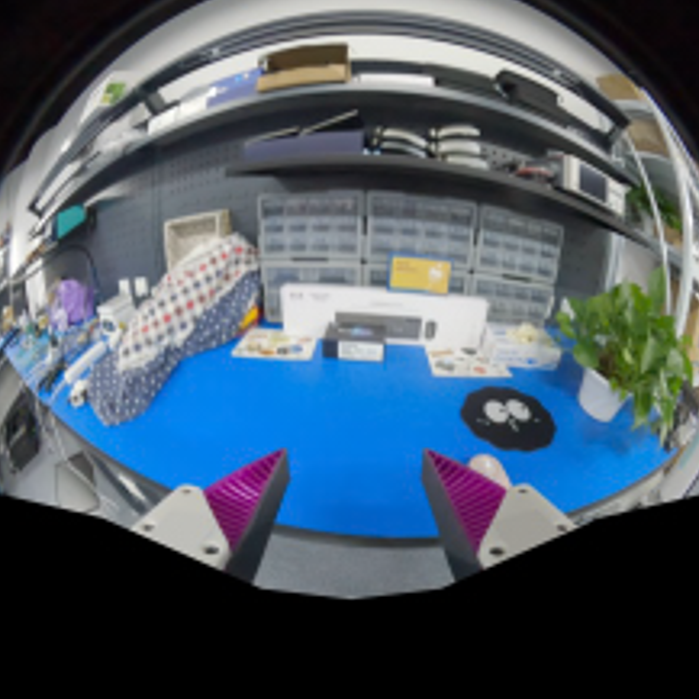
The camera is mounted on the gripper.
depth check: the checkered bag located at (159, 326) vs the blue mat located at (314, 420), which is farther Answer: The checkered bag is further away.
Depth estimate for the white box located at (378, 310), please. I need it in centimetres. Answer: I'd say 70.7 centimeters.
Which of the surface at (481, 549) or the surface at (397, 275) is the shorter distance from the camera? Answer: The nearer one is the surface at (481, 549).
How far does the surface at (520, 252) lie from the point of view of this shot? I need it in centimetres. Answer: It's 64.0 centimeters away.
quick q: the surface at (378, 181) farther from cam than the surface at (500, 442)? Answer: Yes
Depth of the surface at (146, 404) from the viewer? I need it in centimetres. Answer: Depth: 47.8 centimeters.
